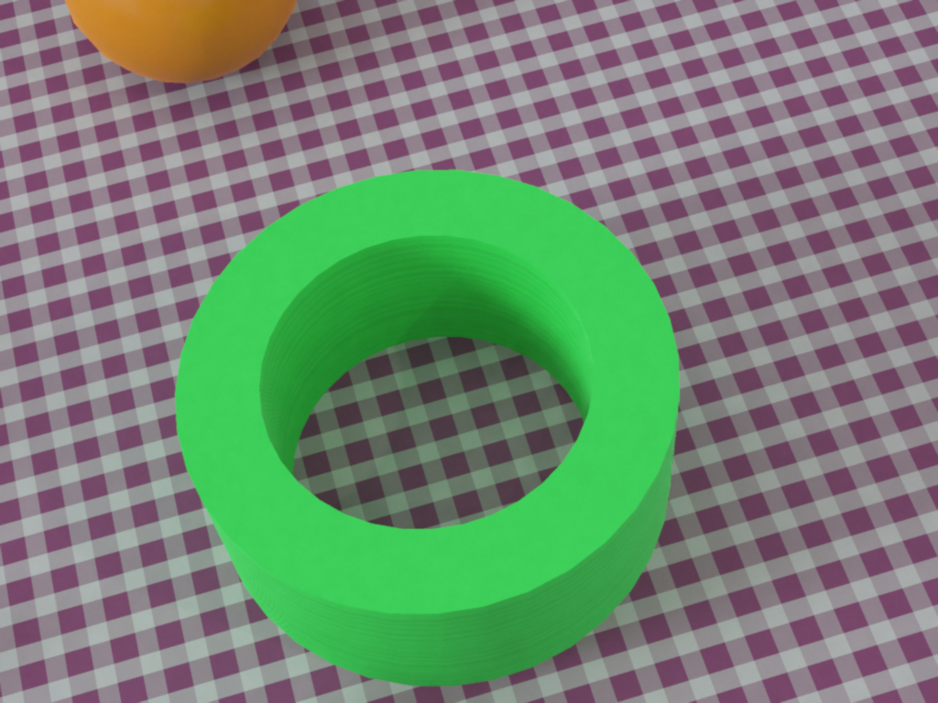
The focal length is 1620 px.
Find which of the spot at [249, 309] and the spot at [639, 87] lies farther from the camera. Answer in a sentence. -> It's the spot at [639, 87].
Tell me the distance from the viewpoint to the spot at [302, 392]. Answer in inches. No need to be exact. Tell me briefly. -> Somewhere near 16 inches.
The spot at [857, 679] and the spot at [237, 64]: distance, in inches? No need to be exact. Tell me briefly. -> Somewhere around 9 inches.
